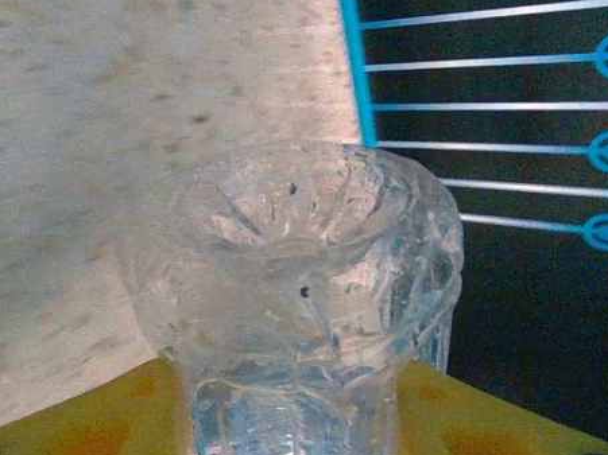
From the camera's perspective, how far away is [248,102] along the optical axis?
15.2cm

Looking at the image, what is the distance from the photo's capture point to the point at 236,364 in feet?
0.263

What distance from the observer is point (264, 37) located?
0.153 metres

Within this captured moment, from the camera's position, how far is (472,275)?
0.878 feet

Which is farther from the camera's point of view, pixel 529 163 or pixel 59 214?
pixel 529 163

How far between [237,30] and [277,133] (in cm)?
3.5

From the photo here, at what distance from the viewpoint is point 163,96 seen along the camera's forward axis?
12.5cm

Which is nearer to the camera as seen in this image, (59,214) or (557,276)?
(59,214)

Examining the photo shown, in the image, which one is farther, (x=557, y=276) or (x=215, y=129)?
(x=557, y=276)

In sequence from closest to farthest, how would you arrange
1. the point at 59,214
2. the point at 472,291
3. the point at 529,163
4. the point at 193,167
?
the point at 59,214, the point at 193,167, the point at 529,163, the point at 472,291

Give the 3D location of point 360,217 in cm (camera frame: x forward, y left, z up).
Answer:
(10.8, -1.1, 0.2)

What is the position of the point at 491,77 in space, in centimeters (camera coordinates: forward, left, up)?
(20.7, -7.3, 5.9)

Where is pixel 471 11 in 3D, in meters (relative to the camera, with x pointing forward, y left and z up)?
(0.196, -0.063, 0.081)

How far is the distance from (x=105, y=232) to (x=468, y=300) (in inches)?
8.27

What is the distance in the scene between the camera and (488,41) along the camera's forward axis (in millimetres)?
200

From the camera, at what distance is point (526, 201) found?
9.07 inches

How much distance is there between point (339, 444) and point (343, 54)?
0.484ft

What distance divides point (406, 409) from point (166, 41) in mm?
98

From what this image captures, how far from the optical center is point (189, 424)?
8.6 cm

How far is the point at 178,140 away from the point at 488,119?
0.457ft

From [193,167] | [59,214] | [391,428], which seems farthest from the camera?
[193,167]

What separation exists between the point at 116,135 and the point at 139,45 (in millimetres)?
22

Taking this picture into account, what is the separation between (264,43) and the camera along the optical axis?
0.154 metres
